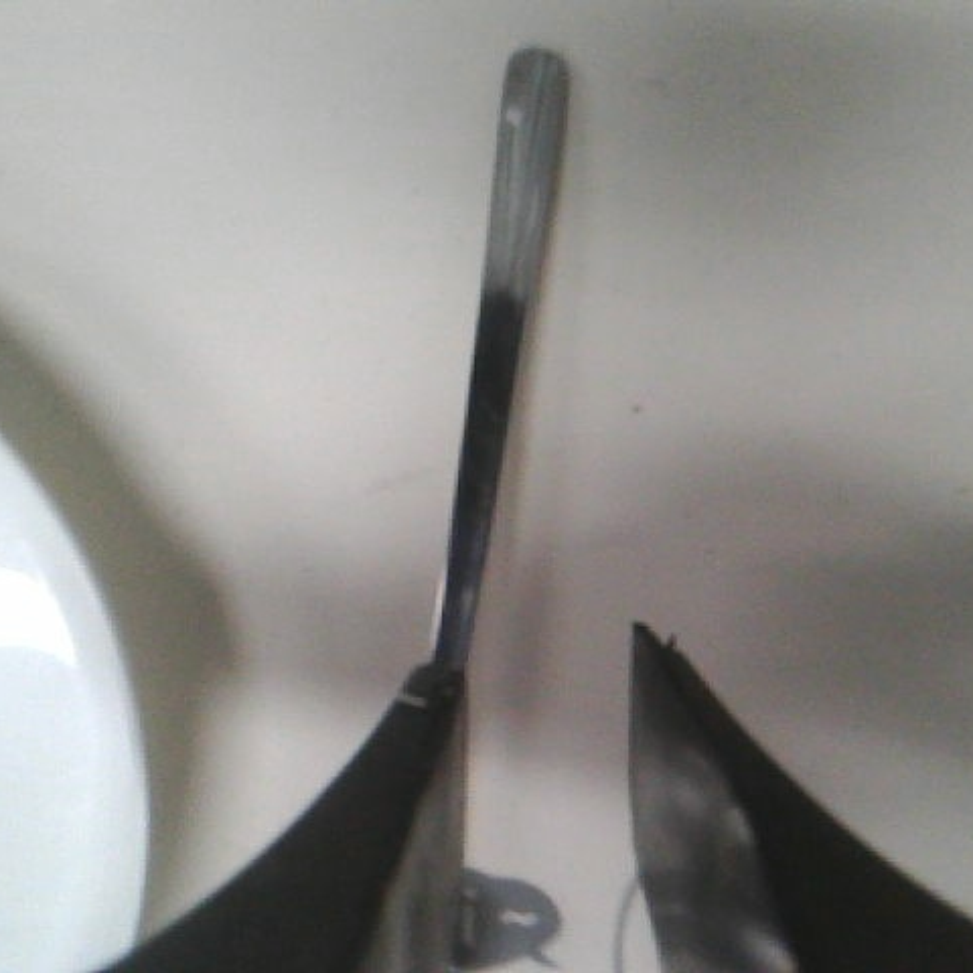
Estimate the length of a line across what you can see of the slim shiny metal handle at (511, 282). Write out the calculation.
Physical size ≈ 9.8 cm
Opposite edges: (464, 661), (540, 52)
Size in pixels = √((540 − 464)² + (661 − 52)²) = 614 px
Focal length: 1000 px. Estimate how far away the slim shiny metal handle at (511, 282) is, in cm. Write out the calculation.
Distance from the camera = focal length × physical size / size in pixels = 1000 × 9.8 / 614 = 16.0 cm
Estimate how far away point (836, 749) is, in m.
0.170
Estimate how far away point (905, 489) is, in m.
0.166
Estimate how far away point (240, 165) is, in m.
0.158
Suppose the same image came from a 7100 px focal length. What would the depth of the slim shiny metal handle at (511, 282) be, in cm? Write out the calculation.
Distance from the camera = focal length × physical size / size in pixels = 7100 × 9.8 / 614 = 113.3 cm
